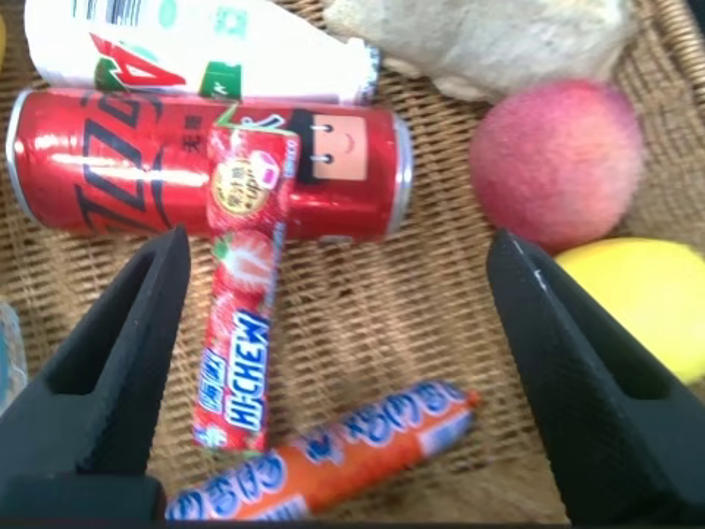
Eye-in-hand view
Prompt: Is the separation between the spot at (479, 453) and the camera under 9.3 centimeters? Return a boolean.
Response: False

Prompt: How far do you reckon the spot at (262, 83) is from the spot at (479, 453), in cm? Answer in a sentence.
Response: Going straight from the spot at (262, 83) to the spot at (479, 453) covers 18.9 centimeters.

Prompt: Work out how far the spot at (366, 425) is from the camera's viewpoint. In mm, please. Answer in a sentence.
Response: Measured from the camera, the spot at (366, 425) is 192 millimeters away.

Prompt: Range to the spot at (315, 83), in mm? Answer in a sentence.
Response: From the viewpoint of this photo, the spot at (315, 83) is 203 millimeters away.

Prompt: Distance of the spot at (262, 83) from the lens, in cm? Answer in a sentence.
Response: Relative to the camera, the spot at (262, 83) sits at a depth of 19.7 centimeters.

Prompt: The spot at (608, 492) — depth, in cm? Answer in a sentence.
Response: In this image, the depth of the spot at (608, 492) is roughly 8.1 centimeters.

